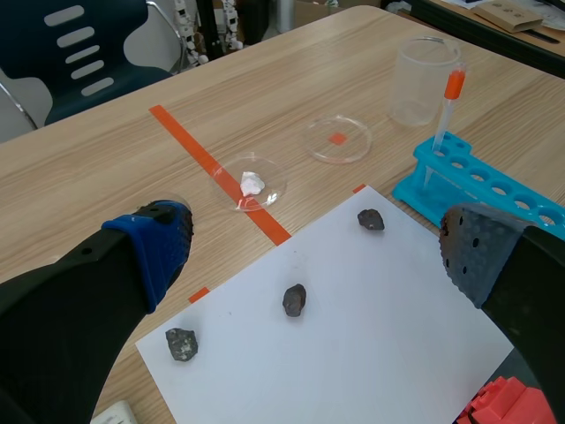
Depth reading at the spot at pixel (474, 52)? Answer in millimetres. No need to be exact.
611 millimetres.
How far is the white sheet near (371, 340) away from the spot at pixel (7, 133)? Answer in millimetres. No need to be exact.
1676 millimetres.
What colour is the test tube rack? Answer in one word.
Blue
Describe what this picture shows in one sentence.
A gripper is held over a wooden table where three dark stones lie on a sheet of white paper, with clear dishes, a beaker and a tube rack nearby.
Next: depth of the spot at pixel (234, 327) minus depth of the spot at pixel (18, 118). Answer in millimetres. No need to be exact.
-1076 millimetres.
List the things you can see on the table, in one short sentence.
There are three dark stones, a sheet of paper, clear round dishes, a clear beaker, a rack holding a tube with an orange cap, and strips of orange tape.
